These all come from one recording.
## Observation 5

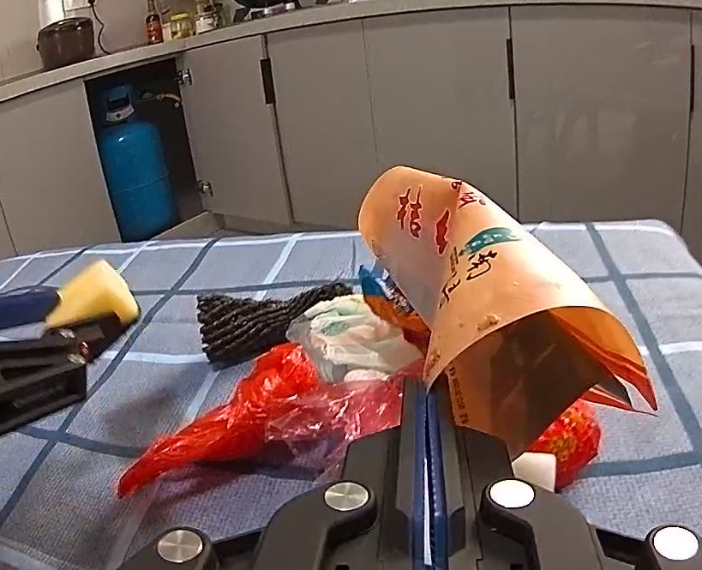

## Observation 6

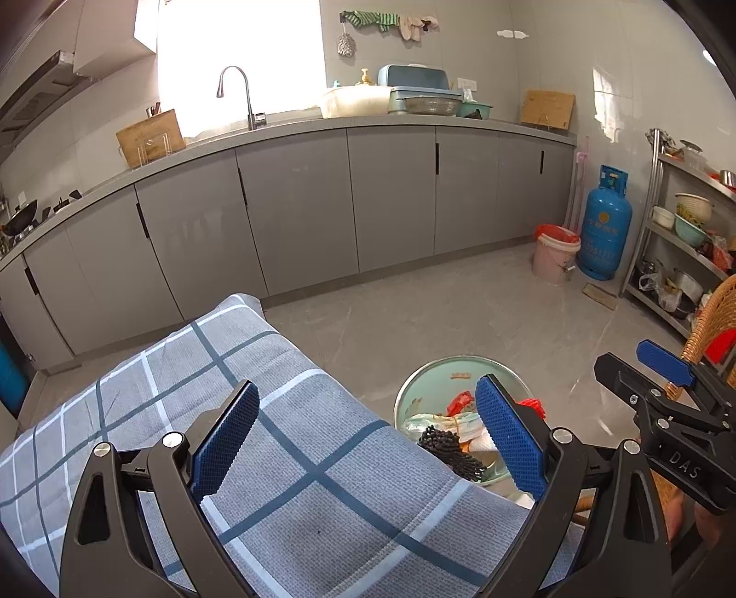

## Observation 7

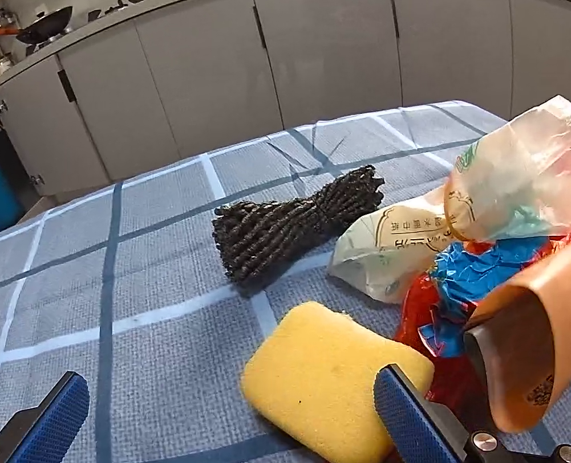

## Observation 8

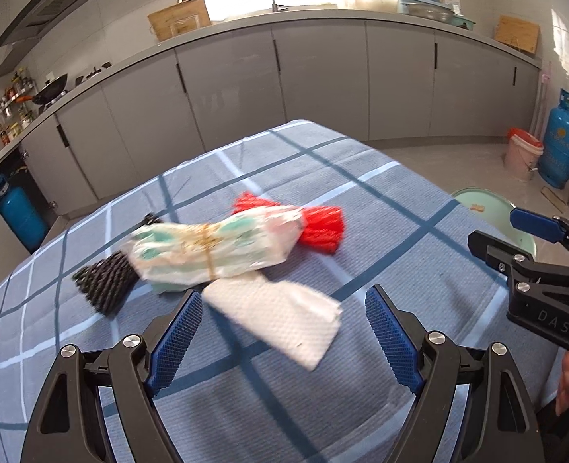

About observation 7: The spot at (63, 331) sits 0.21 m from the camera.
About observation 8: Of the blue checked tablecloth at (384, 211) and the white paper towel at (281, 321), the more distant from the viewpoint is the blue checked tablecloth.
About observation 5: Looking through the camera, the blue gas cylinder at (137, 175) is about 1.87 m away.
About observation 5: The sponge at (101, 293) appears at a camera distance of 0.26 m.
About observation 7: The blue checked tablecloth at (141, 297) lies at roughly 0.23 m from the camera.
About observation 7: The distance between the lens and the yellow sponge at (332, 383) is 0.12 m.
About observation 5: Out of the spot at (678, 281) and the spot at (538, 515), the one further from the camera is the spot at (678, 281).
